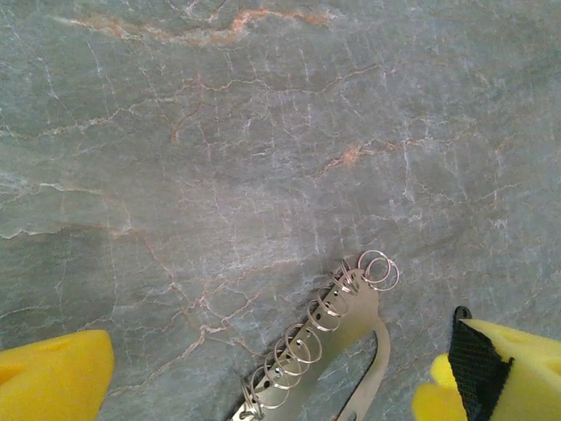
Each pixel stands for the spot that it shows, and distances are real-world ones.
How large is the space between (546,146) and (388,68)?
281mm

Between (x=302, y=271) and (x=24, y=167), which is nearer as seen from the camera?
(x=24, y=167)

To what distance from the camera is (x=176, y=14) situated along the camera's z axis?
19.0cm

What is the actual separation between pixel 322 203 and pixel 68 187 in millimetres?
146

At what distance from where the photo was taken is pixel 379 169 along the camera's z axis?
0.262 metres

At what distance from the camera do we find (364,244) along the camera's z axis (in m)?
0.246

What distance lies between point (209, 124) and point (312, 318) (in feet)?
0.434

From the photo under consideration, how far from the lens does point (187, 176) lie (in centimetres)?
18.5

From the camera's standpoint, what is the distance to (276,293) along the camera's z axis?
206 mm

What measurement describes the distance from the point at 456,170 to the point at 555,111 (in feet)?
0.824

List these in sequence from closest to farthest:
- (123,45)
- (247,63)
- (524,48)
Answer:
(123,45) → (247,63) → (524,48)

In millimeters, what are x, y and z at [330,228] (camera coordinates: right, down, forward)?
(36, 11, 232)

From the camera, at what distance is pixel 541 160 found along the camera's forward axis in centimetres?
40.7

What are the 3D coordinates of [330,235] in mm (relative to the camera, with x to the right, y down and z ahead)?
(36, 16, 231)

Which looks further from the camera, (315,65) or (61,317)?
(315,65)

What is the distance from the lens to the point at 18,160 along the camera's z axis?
0.147 metres

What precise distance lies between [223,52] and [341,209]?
125 mm

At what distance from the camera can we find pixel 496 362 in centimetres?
7.2

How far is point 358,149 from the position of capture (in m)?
0.253

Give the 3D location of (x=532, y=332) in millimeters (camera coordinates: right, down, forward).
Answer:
(268, 127, 357)

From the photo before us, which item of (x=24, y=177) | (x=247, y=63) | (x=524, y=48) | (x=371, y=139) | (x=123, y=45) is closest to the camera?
(x=24, y=177)

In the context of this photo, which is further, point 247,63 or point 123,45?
point 247,63

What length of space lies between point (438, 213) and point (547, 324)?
216mm
